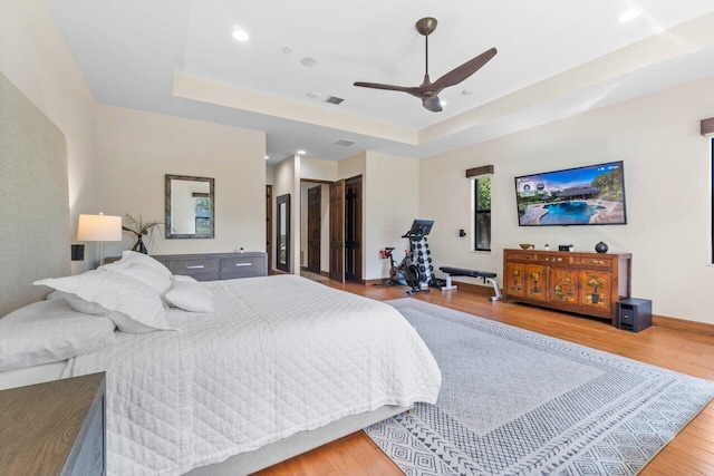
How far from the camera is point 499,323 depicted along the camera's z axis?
3826mm

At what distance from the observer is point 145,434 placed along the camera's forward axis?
1.25 meters

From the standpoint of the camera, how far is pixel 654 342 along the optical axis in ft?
10.8

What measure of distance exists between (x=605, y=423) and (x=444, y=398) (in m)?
0.95

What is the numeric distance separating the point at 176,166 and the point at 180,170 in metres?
0.06

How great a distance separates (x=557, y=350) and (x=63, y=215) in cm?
429

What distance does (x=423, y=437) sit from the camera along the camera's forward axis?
1786 millimetres

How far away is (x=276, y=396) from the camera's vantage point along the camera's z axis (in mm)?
1493

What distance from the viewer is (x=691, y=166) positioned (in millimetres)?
3574

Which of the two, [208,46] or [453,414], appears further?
[208,46]

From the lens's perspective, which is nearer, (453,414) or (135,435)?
(135,435)

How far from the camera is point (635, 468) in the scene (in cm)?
157

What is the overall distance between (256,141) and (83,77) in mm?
2173

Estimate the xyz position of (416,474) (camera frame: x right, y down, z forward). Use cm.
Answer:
(29, 116, 153)

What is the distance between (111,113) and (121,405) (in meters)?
4.33

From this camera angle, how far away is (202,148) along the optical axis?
184 inches

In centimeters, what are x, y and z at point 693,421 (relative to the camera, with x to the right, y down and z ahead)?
(209, 114, 194)

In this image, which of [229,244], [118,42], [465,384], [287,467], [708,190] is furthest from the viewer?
[229,244]

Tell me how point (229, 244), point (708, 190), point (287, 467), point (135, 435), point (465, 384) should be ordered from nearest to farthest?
point (135, 435) → point (287, 467) → point (465, 384) → point (708, 190) → point (229, 244)

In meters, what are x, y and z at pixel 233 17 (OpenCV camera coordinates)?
(-1.13, -2.02, 2.86)

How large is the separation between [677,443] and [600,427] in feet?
1.19

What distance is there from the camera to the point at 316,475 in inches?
60.4

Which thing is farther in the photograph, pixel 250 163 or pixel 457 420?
pixel 250 163
